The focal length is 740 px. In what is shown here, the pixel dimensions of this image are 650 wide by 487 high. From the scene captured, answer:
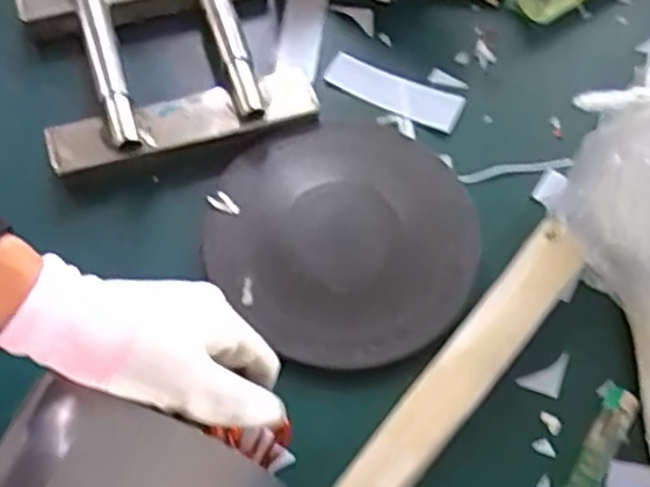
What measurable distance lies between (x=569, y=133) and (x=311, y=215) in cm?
21.9

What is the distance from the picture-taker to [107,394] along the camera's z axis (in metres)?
0.344

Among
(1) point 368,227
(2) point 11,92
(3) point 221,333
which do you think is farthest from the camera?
(2) point 11,92

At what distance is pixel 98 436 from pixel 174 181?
26.4 cm

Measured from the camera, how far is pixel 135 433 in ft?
1.107

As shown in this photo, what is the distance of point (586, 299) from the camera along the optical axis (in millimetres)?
536

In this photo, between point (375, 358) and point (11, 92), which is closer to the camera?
point (375, 358)

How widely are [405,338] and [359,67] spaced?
0.237m

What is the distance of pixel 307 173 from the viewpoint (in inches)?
22.11

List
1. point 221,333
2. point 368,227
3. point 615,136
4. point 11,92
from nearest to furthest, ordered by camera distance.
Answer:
1. point 221,333
2. point 615,136
3. point 368,227
4. point 11,92

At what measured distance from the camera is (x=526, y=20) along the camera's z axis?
652 mm

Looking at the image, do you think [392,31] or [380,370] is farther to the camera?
[392,31]

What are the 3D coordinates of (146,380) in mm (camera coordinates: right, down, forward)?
(-82, 64, 337)

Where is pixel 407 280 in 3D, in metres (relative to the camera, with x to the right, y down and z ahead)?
(0.059, 0.028, 0.522)

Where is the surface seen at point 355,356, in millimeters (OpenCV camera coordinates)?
(21, 78, 495)

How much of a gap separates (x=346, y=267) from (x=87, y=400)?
22.7 centimetres

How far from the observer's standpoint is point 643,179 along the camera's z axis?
454mm

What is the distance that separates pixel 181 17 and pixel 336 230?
9.01 inches

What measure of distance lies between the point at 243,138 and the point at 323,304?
14.4 cm

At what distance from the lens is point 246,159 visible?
0.564 m

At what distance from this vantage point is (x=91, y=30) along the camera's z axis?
0.579 meters

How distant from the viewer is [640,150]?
1.500ft

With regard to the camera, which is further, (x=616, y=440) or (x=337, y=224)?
(x=337, y=224)
